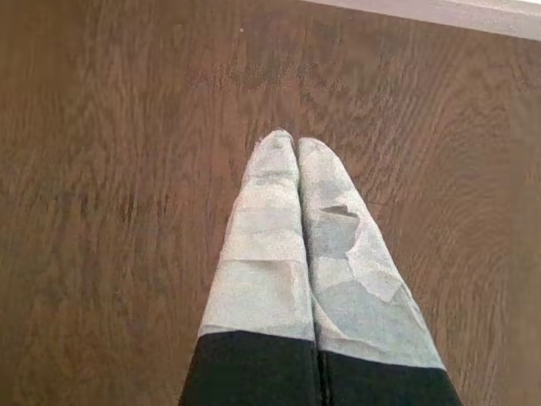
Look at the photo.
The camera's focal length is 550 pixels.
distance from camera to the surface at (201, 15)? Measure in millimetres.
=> 597 millimetres, roughly.
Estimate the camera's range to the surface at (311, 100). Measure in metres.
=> I'd estimate 0.599 metres.
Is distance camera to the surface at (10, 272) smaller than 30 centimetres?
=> No
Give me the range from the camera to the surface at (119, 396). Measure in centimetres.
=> The depth is 57.1 centimetres.
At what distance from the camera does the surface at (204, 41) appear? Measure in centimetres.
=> It's roughly 59.6 centimetres from the lens.
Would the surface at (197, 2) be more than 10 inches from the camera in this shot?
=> Yes
